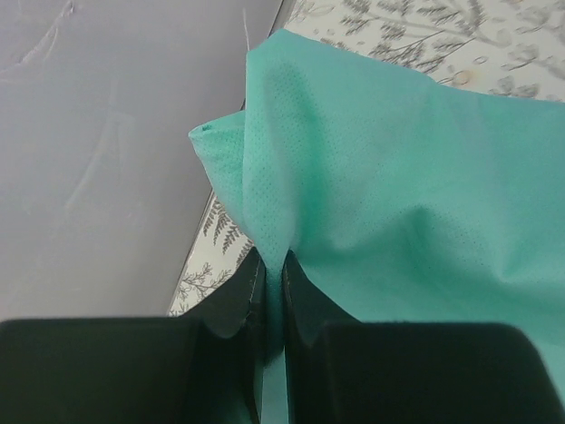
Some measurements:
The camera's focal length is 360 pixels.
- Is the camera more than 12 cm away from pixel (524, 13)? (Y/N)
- Y
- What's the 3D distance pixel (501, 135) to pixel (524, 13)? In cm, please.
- About 10.9 cm.
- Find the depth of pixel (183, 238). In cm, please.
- Its depth is about 32.8 cm.
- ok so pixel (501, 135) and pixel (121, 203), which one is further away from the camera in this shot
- Pixel (121, 203) is deeper.
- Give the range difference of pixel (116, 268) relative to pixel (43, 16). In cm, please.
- My estimate is 8.8 cm.
